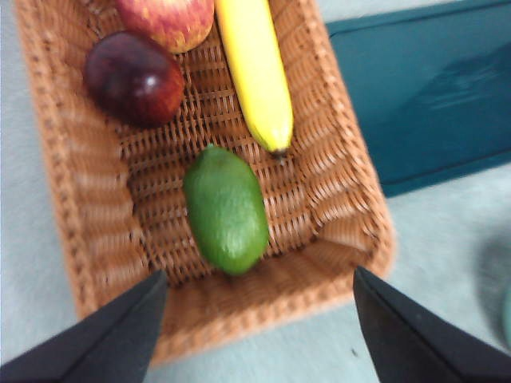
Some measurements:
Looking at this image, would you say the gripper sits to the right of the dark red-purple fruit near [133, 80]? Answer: Yep
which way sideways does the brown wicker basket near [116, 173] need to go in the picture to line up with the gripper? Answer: Right
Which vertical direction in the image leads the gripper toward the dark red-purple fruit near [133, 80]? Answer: Up
